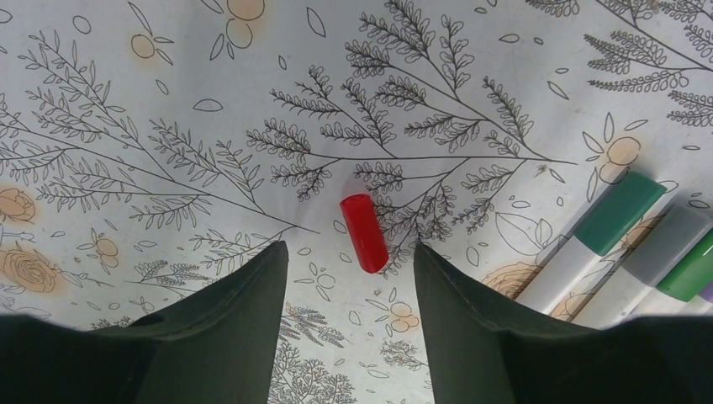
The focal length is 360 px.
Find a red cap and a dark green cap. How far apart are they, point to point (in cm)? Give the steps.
Red cap: at (357, 206), depth ~ 14.1 cm
Dark green cap: at (632, 195), depth ~ 12.4 cm
Difference across the image ~ 9.6 cm
Depth difference = 14.1 - 12.4 = 1.7 cm
Distance = sqrt(difference across the image**2 + depth difference**2) = sqrt(9.6**2 + 1.7**2) = 9.7 cm
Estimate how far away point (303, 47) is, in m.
0.12
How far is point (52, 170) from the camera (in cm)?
15.6
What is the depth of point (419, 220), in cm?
14.6
